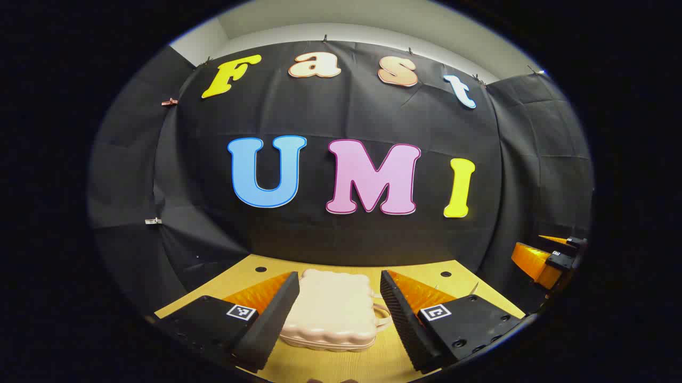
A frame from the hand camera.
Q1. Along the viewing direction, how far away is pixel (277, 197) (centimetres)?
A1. 61.6 cm

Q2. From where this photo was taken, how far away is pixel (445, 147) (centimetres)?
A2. 60.8 cm

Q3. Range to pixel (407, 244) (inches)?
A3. 26.1 in

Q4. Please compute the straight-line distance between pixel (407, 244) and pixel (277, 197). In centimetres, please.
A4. 57.9 cm

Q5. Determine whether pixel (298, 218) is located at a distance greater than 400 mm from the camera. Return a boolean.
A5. True

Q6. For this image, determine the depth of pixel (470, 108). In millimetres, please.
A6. 613 mm

